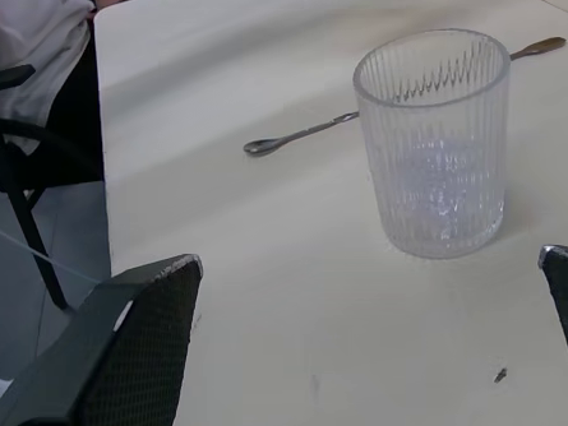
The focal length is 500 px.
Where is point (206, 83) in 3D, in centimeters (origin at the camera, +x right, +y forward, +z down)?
(-6.9, 46.0, -11.6)

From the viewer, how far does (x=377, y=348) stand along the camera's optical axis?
0.735ft

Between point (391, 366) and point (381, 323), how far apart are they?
0.023m

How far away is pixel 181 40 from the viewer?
0.545 m

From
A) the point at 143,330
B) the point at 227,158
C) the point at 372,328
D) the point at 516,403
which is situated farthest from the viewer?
the point at 227,158

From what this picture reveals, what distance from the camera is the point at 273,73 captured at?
0.442 meters

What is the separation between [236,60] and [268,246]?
0.251 metres

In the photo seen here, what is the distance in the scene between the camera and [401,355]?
8.60 inches

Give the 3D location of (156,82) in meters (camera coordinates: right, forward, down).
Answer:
(-0.120, 0.488, -0.123)

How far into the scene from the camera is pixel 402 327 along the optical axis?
0.229 meters

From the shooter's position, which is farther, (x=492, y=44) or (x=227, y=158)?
(x=227, y=158)

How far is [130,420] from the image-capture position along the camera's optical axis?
70mm

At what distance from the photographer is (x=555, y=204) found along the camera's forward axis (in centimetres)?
25.5

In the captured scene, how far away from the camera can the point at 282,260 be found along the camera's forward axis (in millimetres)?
279

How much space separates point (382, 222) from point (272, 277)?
0.066 m

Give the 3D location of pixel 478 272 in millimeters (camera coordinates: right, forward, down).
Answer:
(96, 239, 29)

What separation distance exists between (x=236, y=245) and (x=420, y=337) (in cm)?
12.3

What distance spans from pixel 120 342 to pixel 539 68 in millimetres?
368

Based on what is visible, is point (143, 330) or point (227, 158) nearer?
point (143, 330)

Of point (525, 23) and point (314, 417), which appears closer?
point (314, 417)

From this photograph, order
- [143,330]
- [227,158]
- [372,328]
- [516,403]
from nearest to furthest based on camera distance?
[143,330] → [516,403] → [372,328] → [227,158]

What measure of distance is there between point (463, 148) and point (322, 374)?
116mm

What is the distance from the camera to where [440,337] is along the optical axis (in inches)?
8.63
